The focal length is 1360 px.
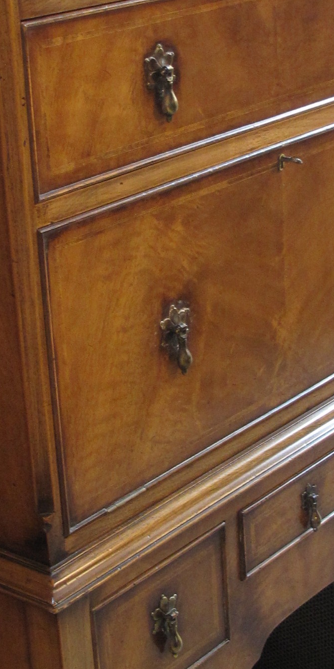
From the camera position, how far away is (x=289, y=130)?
177 cm

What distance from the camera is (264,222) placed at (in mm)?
1756

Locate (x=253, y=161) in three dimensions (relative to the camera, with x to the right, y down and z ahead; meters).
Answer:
(0.11, -0.22, 1.71)

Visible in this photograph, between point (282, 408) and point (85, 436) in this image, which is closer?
point (85, 436)

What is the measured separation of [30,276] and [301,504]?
2.25 ft

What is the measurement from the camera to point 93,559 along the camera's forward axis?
5.02ft

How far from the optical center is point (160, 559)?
163 cm

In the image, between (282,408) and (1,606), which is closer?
(1,606)

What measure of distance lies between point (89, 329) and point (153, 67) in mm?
300

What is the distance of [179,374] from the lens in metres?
1.64

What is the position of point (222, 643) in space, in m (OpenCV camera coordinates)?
(0.07, 0.41, 1.80)

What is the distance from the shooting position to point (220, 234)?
1.67 metres

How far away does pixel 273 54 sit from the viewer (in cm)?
172

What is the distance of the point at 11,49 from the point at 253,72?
0.44 metres

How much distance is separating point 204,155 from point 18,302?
13.4 inches

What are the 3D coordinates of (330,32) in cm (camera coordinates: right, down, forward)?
(22, -40, 184)

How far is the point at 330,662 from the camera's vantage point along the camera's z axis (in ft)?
8.75

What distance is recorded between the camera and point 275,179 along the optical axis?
1.76m

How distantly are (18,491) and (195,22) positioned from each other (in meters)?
0.57

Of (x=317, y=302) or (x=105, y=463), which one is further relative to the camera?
(x=317, y=302)

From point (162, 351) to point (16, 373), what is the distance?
0.23 metres
